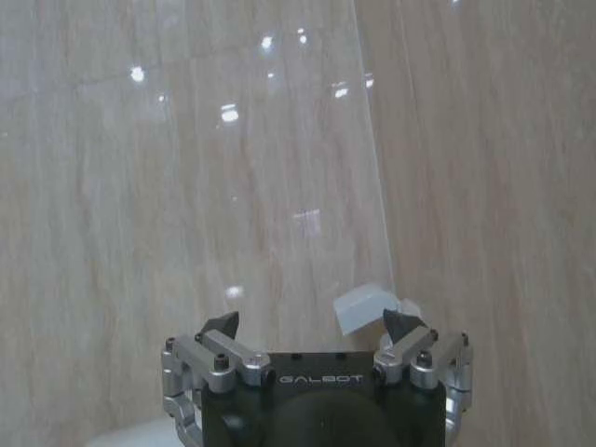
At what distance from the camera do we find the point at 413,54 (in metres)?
0.465

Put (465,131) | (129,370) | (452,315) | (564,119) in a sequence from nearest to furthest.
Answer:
(564,119), (465,131), (452,315), (129,370)

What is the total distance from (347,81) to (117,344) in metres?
0.709

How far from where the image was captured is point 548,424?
27.0 cm

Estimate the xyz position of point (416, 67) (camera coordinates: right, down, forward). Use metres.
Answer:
(0.174, -0.186, 0.460)

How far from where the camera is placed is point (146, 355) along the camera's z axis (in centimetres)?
69.1

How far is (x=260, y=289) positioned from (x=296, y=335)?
0.373 feet

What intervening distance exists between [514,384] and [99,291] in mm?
803

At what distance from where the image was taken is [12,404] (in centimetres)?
69.7

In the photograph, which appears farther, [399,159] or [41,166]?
[41,166]

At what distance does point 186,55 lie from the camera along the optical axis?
0.744m

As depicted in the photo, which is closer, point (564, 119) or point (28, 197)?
point (564, 119)

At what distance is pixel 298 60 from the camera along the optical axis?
73.1 centimetres

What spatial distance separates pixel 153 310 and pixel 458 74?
69.0 cm

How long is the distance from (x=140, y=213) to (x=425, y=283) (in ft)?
2.091

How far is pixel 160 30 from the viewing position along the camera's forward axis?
0.751 meters

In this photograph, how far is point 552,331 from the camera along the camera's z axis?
0.255m

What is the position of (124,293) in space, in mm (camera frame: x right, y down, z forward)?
(-418, 111, 705)

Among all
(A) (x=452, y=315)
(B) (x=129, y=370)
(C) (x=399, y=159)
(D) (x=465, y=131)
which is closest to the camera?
(D) (x=465, y=131)

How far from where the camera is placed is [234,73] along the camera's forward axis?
737mm

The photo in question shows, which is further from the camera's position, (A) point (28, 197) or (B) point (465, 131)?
(A) point (28, 197)

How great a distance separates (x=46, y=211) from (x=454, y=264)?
89.3 centimetres

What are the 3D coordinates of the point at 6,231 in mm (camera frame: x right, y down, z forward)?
(-721, 1, 730)
